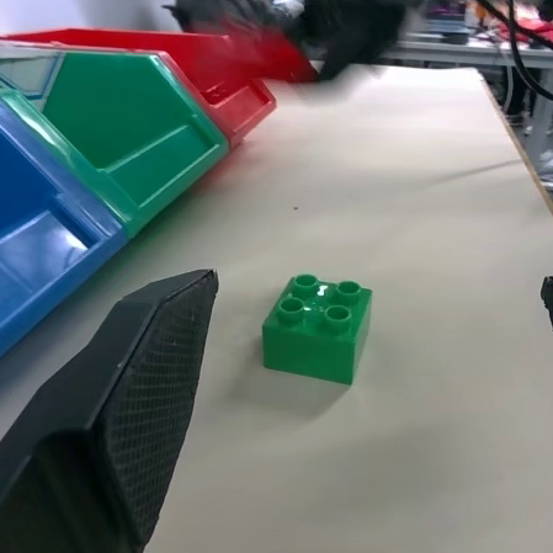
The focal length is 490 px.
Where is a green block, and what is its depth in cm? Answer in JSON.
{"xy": [315, 330], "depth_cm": 16.3}
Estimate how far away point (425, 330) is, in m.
0.196
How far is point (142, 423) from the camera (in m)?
0.065
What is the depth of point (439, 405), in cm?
16.2
